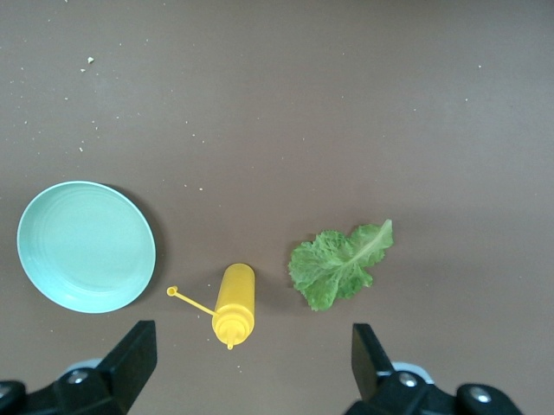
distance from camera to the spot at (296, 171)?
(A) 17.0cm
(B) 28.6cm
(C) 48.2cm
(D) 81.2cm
C
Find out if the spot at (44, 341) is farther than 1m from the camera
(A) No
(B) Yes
A
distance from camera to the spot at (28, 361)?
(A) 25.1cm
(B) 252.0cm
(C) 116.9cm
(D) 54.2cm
D
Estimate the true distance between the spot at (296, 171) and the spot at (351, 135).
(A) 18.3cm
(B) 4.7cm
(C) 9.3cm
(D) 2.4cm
C
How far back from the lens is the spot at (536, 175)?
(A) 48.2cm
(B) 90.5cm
A
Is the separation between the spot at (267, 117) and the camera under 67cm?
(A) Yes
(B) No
A
